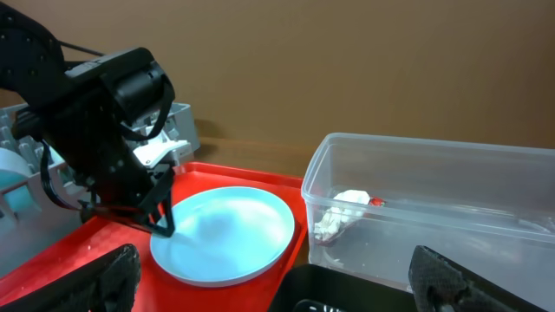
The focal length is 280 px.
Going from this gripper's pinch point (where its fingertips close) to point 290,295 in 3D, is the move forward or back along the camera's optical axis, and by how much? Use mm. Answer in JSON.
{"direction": "forward", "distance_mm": 178}

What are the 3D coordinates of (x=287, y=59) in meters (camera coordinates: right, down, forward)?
(0.026, -0.198, 0.582)

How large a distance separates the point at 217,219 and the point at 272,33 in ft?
1.27

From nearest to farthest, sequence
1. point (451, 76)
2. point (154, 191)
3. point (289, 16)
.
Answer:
point (154, 191)
point (451, 76)
point (289, 16)

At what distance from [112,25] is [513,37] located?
2.722 ft

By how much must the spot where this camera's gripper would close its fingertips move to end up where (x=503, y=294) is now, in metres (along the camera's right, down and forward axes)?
(0.052, -0.004, -0.032)

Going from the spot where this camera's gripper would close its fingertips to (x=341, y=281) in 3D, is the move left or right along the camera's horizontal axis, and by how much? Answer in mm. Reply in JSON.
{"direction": "right", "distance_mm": 63}

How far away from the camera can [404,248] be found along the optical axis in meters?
0.27

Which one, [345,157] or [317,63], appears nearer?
[345,157]

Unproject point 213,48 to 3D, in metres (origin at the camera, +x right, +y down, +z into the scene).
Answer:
(-0.136, -0.238, 0.624)

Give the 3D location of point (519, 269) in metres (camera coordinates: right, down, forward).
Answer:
(0.207, 0.097, 0.237)

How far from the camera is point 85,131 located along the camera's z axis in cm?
25.0

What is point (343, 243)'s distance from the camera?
28.8 centimetres

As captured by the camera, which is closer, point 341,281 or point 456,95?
point 341,281

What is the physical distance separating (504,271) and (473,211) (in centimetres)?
17.9

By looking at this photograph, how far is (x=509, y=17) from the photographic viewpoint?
1.446 feet

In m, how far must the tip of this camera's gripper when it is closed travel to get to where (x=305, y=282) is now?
0.21

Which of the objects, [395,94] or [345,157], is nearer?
[345,157]

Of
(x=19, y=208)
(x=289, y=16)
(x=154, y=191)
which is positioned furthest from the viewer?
(x=289, y=16)

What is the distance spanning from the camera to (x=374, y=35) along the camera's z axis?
51.2 centimetres

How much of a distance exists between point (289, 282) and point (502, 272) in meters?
0.19

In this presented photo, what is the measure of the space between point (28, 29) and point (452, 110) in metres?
0.60

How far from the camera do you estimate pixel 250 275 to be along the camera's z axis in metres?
0.31

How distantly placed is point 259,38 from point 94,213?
44.2 centimetres

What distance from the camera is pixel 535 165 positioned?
1.150ft

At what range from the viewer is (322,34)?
540 mm

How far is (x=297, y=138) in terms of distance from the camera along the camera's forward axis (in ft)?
2.14
